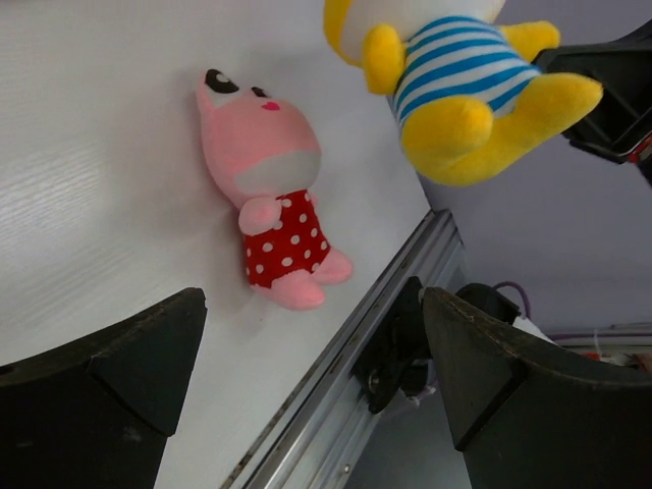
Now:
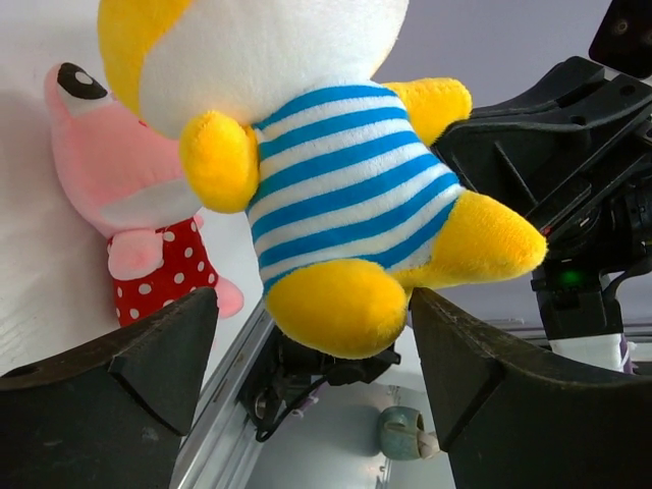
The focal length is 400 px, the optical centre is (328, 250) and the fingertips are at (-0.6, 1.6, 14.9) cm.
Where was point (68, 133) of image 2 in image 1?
[212, 121]
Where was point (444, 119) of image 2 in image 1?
[537, 47]
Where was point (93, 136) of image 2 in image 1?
[229, 120]
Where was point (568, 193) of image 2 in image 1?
out of view
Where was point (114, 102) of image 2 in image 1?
[244, 94]
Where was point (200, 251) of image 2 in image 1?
[313, 218]
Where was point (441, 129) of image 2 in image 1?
[535, 53]
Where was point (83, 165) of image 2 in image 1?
[222, 144]
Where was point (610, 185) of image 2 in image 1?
out of view
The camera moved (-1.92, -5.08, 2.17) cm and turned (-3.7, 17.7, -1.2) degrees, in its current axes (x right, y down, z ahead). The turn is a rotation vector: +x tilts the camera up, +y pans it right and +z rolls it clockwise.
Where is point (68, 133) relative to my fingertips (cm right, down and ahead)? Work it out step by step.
In image 1: (212, 121)
Lens distortion: small
Without the rotation = (212, 121) rotated by (3.7, -17.7, 1.2) degrees = (58, 64)
Disparity in y = 64 − 133 = -69 px
Pixels from centre = 64 − 250 = -186 px
Depth = (focal length × move down − pixels from centre × move ahead) ÷ disparity = (400 × (-5.08) − (-186) × 2.17) ÷ (-69) = (-2032 − (-403.62)) ÷ (-69) = -1628.38 ÷ (-69) = 23.6 cm
Right of the camera ≈ -15.6 cm
Down from the camera ≈ -7.0 cm
Offset = (right, down, depth) − fingertips = (-15.6, -7.0, 23.6) − (-0.6, 1.6, 14.9) = (-15.0, -8.6, 8.7) cm
Between the fingers? no
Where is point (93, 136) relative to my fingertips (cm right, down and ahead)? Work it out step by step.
In image 1: (229, 120)
Lens distortion: small
Without the rotation = (229, 120) rotated by (3.7, -17.7, 1.2) degrees = (81, 66)
Disparity in y = 66 − 136 = -70 px
Pixels from centre = 66 − 250 = -184 px
Depth = (focal length × move down − pixels from centre × move ahead) ÷ disparity = (400 × (-5.08) − (-184) × 2.17) ÷ (-70) = (-2032 − (-399.28)) ÷ (-70) = -1632.72 ÷ (-70) = 23.3 cm
Right of the camera ≈ -13.9 cm
Down from the camera ≈ -6.7 cm
Offset = (right, down, depth) − fingertips = (-13.9, -6.7, 23.3) − (-0.6, 1.6, 14.9) = (-13.3, -8.3, 8.4) cm
Between the fingers? no
